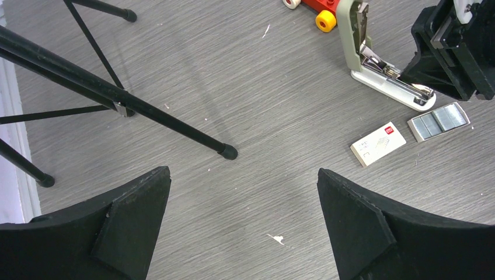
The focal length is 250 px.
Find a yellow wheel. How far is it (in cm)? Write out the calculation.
Position in the image: (325, 21)
Opposite edges: (318, 14), (333, 28)
Span in pixels = √((333 - 318)² + (28 - 14)²) = 21 px
Physical span ≈ 2.8 cm
Depth = focal length × physical span / span in pixels = 250 × 2.8 / 21 = 33.3 cm
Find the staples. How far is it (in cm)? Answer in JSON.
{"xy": [439, 120], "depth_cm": 29.8}
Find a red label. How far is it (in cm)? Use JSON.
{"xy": [389, 130], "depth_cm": 30.0}
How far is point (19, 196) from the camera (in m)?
0.420
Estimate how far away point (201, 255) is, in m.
0.326
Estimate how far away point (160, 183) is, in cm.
13.2
